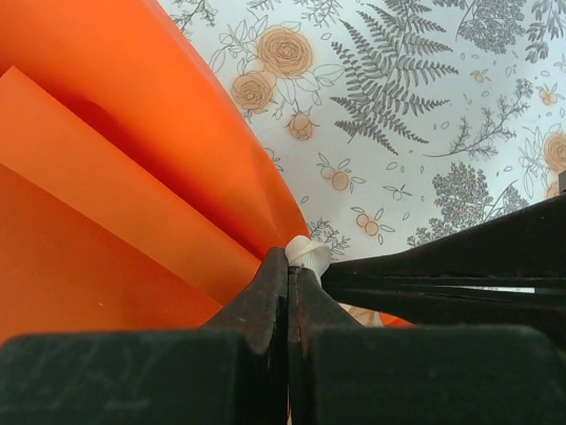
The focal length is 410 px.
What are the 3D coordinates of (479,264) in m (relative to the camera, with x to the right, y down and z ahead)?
(0.050, 0.013, 0.104)

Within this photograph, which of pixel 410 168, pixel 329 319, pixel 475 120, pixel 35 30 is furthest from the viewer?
pixel 475 120

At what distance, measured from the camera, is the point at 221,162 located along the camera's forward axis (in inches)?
6.78

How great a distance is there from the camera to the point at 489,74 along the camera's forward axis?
32.9 centimetres

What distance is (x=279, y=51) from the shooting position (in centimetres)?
28.5

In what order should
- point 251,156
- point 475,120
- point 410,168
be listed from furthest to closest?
point 475,120, point 410,168, point 251,156

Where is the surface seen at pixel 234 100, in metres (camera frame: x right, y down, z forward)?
(-0.031, -0.073, 0.267)

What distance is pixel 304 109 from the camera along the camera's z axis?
0.28m

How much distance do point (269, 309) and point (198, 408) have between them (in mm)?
61

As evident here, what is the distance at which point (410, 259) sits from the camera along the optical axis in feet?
0.40

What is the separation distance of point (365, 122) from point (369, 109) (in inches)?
0.46

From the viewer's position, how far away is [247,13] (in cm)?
28.6

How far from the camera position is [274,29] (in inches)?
11.35

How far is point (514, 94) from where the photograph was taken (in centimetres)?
33.0

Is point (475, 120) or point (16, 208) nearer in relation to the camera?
point (16, 208)

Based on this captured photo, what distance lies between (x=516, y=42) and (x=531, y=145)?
0.10 metres

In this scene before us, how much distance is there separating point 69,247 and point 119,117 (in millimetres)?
55

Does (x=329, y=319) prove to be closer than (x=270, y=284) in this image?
Yes

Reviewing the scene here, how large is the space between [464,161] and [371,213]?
3.50 inches

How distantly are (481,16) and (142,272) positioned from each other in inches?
13.74

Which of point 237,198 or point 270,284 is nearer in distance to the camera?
point 270,284

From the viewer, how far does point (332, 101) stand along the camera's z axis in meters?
0.28

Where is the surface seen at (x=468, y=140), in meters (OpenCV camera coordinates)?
(0.139, -0.054, 0.307)
